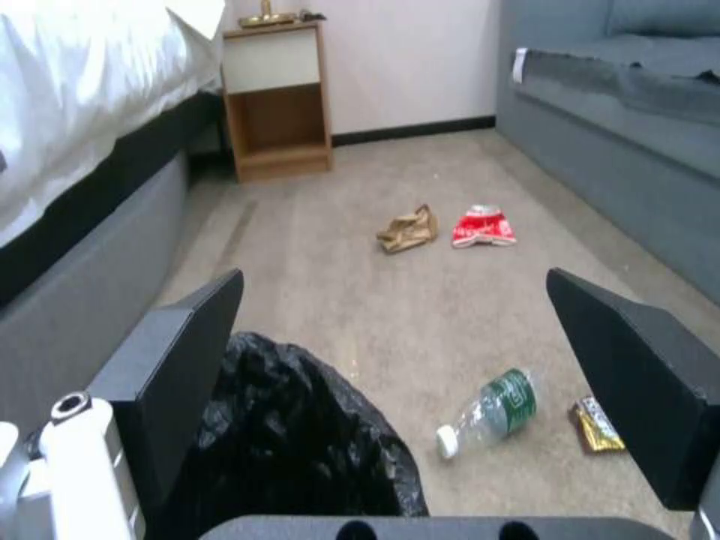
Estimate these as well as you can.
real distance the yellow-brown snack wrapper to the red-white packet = 0.536 m.
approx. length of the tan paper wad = 0.169 m.
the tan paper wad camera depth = 1.000 m.
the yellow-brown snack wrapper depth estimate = 0.531 m.
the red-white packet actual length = 0.148 m.
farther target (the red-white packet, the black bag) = The red-white packet.
